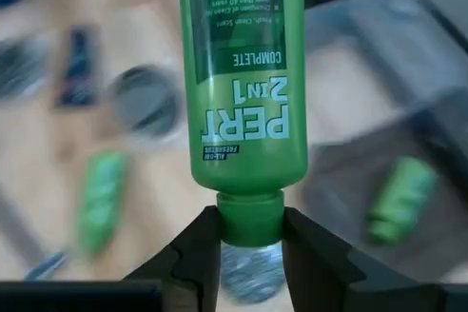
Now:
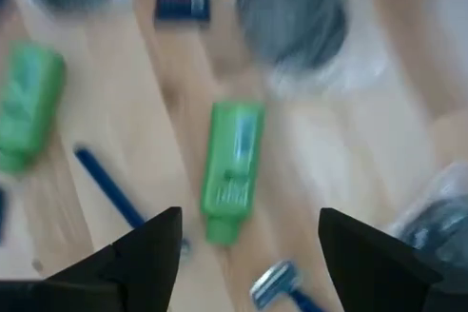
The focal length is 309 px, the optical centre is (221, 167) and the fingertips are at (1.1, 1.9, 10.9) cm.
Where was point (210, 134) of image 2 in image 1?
[84, 176]
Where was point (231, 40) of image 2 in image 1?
[108, 118]
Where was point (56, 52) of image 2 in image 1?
out of view
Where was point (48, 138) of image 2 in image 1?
out of view
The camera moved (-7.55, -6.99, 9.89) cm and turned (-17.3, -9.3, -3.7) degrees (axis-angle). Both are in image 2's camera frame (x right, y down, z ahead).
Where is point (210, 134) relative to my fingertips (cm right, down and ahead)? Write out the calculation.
Same point in image 1: (84, 176)
Lens distortion: small
Without the rotation = (84, 176) rotated by (17.3, 9.3, 3.7) degrees = (139, 75)
Parallax in x = 139 - 210 = -71 px
Pixels from centre = 139 - 221 = -82 px
Depth = (focal length * move right - pixels from centre * move ahead) / parallax = (309 * (-7.55) - (-82) * 9.89) / (-71) = (-2332.95 - (-810.98)) / (-71) = -1521.97 / (-71) = 21.4 cm
Right of the camera = (x - centre x) * depth / focal length = (210 - 221) * 21.4 / 309 = -0.8 cm
Down from the camera = (y - centre y) * depth / focal length = (134 - 167) * 21.4 / 309 = -2.3 cm
From the fingertips = (right, down, depth) - fingertips = (-0.8, -2.3, 21.4) - (1.1, 1.9, 10.9) = (-1.9, -4.2, 10.5) cm
Would the fingertips close on that exact spot? no
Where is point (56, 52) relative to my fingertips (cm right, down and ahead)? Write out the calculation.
Same point in image 1: out of view, so can't triangulate
Depth by eye: about 23.5 cm
Right of the camera: about -12.7 cm
Down from the camera: about -8.9 cm
From the fingertips = (right, down, depth) - fingertips = (-12.7, -8.9, 23.5) - (1.1, 1.9, 10.9) = (-13.8, -10.8, 12.6) cm
Would the fingertips close on that exact spot? no
